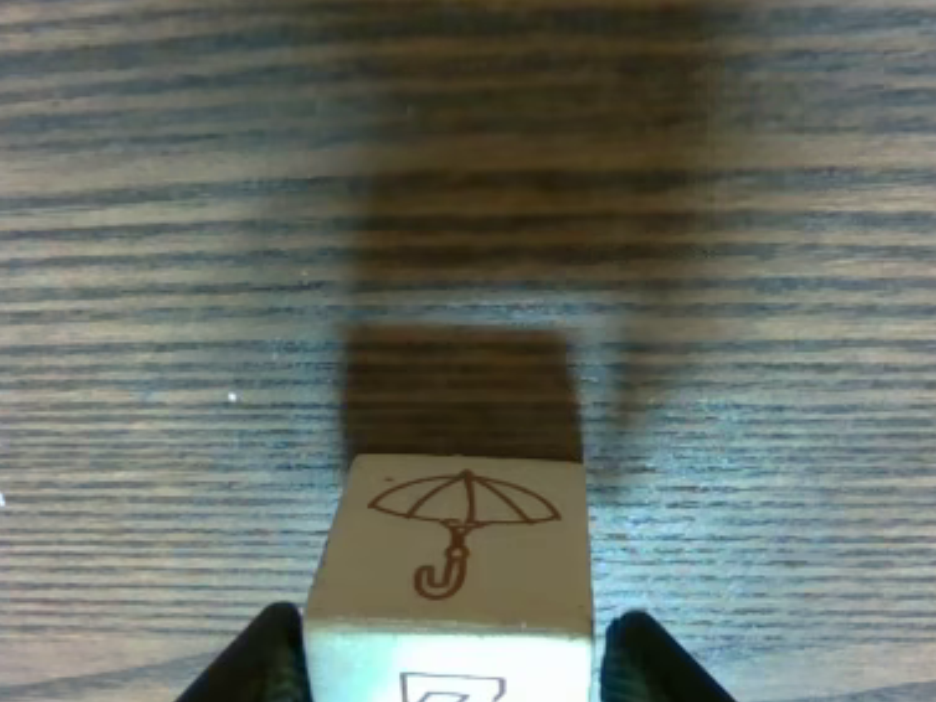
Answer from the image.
depth to the umbrella cube ... 9 cm
Vertical direction from the gripper axis to the umbrella cube in wrist view ... Up
